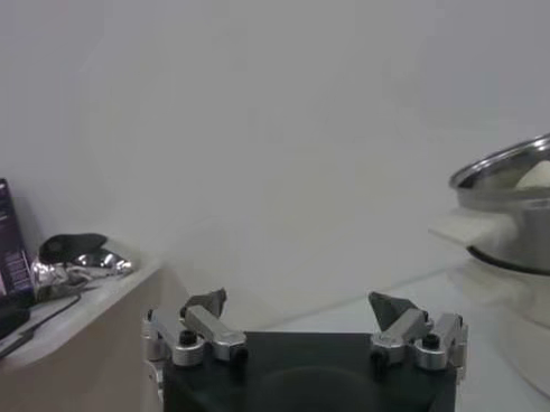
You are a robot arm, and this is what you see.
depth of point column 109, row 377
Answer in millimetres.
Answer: 830 millimetres
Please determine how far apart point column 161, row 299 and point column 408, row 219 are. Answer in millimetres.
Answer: 532 millimetres
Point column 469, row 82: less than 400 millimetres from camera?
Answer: no
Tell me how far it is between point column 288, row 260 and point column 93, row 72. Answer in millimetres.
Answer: 539 millimetres
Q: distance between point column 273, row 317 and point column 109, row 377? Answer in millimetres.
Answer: 408 millimetres
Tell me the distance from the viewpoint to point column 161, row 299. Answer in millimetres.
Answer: 787 millimetres
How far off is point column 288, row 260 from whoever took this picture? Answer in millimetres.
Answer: 739 millimetres
